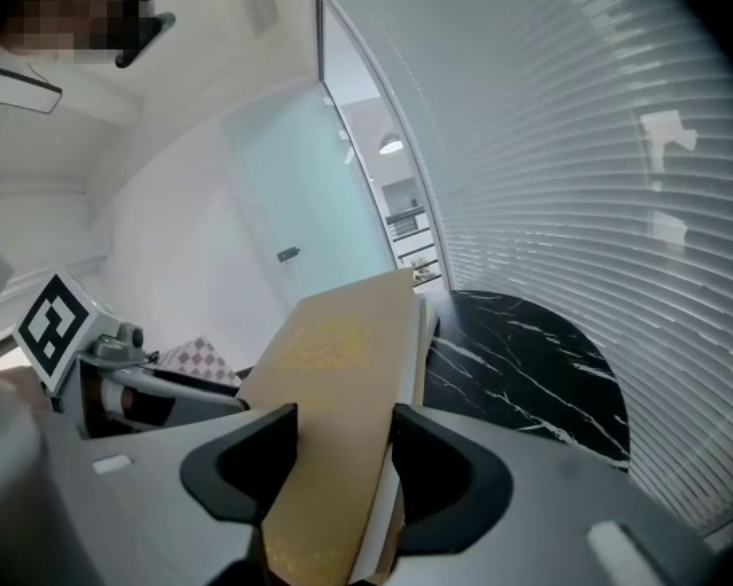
(1) what is distance of point (248, 316) to the camera
Options: 3.490 m | 1.666 m
Solution: 1.666 m
(2) Next: depth of point (285, 204) minus depth of point (389, 422).
Options: 0.327 m | 1.387 m | 0.159 m | 0.674 m
Solution: 1.387 m
(3) What's the spatial distance between point (337, 406) and point (384, 221)?
Options: 3.413 m | 0.842 m | 1.695 m
Solution: 1.695 m
(4) For this image, determine the depth of point (337, 406).
Options: 0.223 m | 0.107 m
Solution: 0.107 m
(5) Camera distance of point (225, 443)?
Options: 0.016 m | 0.086 m | 0.050 m | 0.029 m
Solution: 0.050 m
(6) Of point (446, 179) and point (384, 221), which has the smaller depth?
Options: point (384, 221) | point (446, 179)
Solution: point (446, 179)
